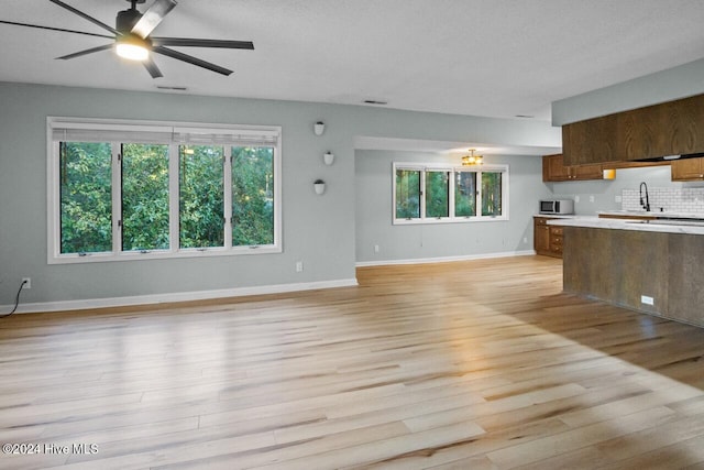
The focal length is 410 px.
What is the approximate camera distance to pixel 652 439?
208 cm

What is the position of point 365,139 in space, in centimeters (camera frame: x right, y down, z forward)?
(21, -146, 623)

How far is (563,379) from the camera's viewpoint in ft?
9.16

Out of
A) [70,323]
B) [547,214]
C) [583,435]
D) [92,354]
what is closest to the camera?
[583,435]

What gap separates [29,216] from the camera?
4.70 metres

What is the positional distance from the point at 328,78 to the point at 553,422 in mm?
3870

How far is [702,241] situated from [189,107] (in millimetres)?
5832

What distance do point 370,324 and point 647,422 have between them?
239 cm

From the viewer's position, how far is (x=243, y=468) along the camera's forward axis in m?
1.87

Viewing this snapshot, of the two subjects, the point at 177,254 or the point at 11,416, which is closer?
the point at 11,416

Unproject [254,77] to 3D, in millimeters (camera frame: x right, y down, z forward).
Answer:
(-1080, -1745, 4516)

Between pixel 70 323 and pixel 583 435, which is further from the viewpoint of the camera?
pixel 70 323

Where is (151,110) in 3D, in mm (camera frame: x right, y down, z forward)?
(-2496, -1546, 5062)

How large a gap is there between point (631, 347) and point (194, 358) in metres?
3.61

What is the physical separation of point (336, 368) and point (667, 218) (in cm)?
577

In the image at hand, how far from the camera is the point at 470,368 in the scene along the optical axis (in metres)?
3.01

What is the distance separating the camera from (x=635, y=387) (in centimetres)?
265

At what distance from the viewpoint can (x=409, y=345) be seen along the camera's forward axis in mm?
3512

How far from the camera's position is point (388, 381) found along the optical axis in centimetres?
279

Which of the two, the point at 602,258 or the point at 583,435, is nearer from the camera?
the point at 583,435

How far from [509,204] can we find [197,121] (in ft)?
22.2

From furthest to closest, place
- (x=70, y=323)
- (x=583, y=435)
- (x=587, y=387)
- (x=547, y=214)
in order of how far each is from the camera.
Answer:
1. (x=547, y=214)
2. (x=70, y=323)
3. (x=587, y=387)
4. (x=583, y=435)

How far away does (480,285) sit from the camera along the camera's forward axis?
600 cm
